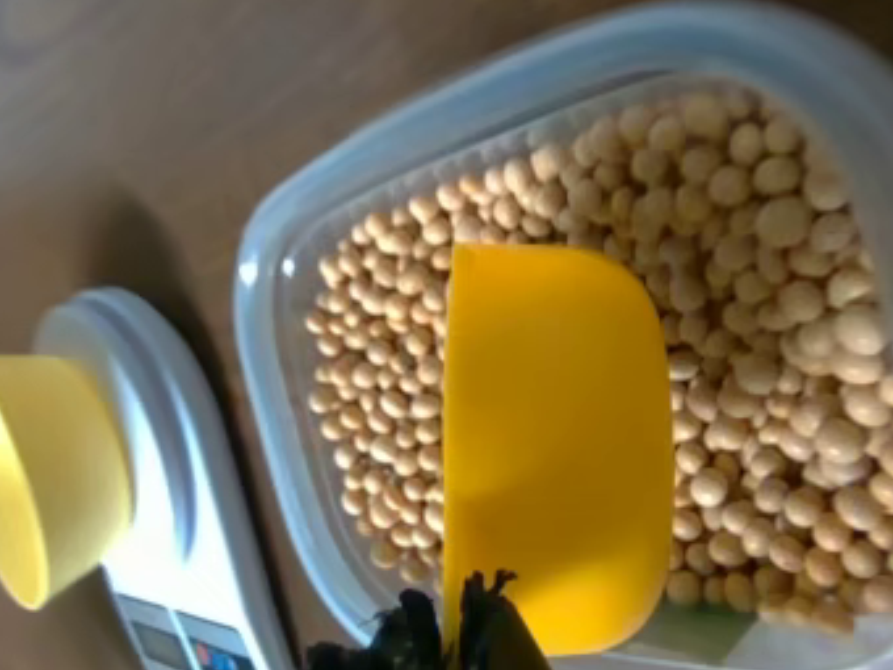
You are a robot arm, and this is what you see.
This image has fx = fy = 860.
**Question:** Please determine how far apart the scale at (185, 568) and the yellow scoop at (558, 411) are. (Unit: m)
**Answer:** 0.318 metres

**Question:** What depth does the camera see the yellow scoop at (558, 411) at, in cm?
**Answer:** 11.6 centimetres

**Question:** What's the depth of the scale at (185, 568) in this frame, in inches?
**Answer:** 15.5 inches

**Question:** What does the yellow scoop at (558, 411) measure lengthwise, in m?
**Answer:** 0.058 metres

